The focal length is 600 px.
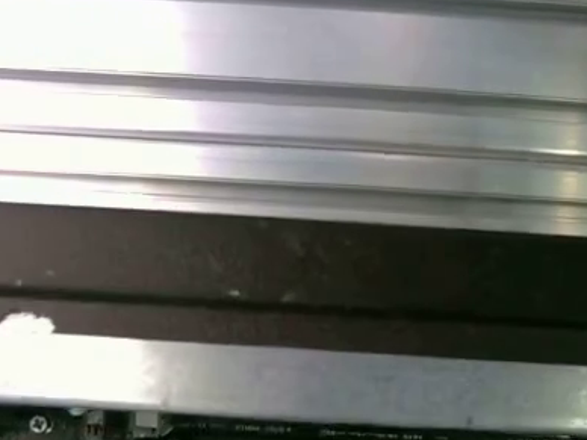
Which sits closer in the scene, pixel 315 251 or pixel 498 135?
pixel 315 251

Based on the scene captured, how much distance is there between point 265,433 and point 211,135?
11.6cm

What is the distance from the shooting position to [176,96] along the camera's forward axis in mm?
245

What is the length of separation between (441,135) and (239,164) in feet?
0.261

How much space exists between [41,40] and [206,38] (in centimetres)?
6.5

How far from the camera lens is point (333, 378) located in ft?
0.176

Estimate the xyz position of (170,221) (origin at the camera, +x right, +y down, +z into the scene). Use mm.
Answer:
(-11, 0, 56)

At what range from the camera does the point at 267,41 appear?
243 millimetres

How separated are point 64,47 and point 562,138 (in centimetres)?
19.8

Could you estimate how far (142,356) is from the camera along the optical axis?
5.6 cm

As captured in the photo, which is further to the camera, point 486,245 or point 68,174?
point 68,174

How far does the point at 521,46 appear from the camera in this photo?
0.767 ft

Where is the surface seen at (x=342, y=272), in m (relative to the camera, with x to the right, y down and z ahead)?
(0.004, 0.005, 0.054)

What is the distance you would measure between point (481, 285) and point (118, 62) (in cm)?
22.3

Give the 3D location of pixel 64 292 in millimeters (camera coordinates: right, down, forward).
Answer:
(-21, 7, 57)

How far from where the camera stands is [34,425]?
0.205m

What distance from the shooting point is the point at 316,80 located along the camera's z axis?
9.44 inches

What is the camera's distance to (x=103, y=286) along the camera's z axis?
0.184 ft

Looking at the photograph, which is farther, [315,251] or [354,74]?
[354,74]

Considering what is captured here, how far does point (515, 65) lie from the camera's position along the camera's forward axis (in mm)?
233

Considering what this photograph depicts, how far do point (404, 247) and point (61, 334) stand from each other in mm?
32
